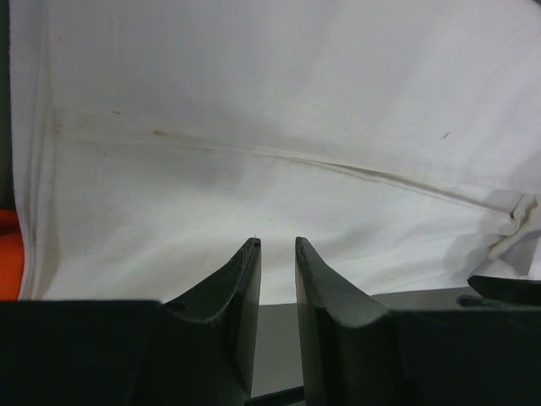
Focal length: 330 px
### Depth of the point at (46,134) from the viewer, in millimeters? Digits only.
125

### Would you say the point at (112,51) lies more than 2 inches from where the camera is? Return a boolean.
true

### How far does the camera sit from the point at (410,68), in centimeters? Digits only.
17.6

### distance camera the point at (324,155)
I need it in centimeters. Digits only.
18.7

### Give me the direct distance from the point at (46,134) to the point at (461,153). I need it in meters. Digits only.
0.253

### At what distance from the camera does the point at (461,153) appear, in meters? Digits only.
0.241

